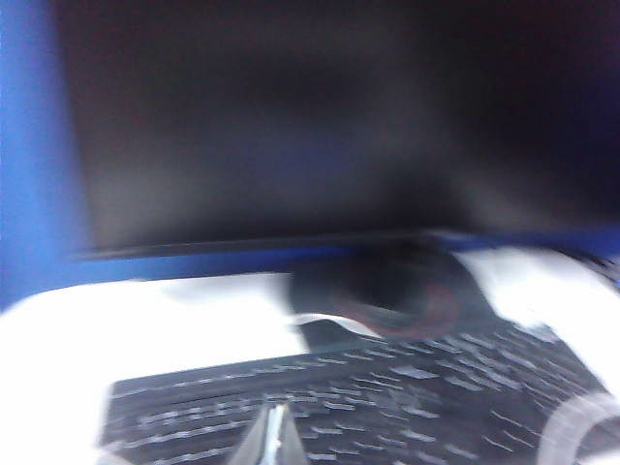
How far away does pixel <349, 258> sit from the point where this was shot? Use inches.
21.2
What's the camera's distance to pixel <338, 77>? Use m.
0.307
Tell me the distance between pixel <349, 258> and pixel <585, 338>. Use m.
0.280
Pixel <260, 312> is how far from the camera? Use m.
0.478
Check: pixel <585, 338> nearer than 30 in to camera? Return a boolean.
true
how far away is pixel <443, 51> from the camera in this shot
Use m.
0.316
